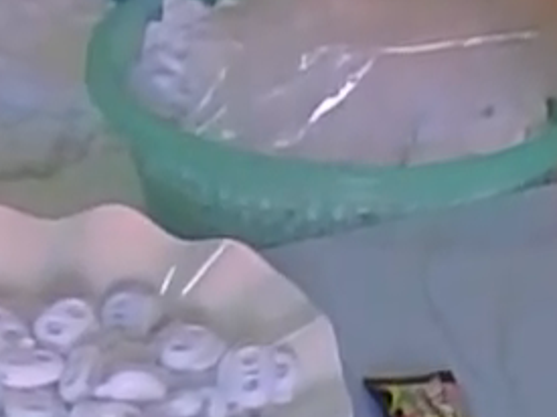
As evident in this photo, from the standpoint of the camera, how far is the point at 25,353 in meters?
0.419

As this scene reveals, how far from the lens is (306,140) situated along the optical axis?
0.577 metres

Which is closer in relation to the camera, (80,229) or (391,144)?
(80,229)

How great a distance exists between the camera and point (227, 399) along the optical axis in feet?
1.341

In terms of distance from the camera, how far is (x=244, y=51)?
0.674m

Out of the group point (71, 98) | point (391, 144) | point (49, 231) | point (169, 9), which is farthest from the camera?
point (71, 98)

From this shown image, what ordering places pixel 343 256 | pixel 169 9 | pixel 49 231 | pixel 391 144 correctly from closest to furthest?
pixel 49 231, pixel 343 256, pixel 391 144, pixel 169 9

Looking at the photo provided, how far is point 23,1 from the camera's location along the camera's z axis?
96.4 cm

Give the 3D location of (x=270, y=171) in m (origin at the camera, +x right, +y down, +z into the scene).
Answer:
(-0.003, -0.016, 0.553)

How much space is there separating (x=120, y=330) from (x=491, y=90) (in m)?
0.244

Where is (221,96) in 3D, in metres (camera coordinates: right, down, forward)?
(-0.026, -0.051, 0.606)

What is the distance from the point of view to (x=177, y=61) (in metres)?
0.683

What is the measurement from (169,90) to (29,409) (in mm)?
290

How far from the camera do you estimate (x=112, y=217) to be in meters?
0.485

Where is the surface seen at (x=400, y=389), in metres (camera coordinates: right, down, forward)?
(0.040, 0.060, 0.440)

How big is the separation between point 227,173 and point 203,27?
142 millimetres

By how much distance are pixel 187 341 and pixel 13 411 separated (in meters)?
0.064

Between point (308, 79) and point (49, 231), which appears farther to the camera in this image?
point (308, 79)

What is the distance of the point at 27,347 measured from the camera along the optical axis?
42.1 centimetres

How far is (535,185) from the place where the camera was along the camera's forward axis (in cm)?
57.4

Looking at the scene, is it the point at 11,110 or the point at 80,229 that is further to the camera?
the point at 11,110

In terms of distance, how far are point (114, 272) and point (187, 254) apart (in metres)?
0.027

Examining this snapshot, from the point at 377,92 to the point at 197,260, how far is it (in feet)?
0.449
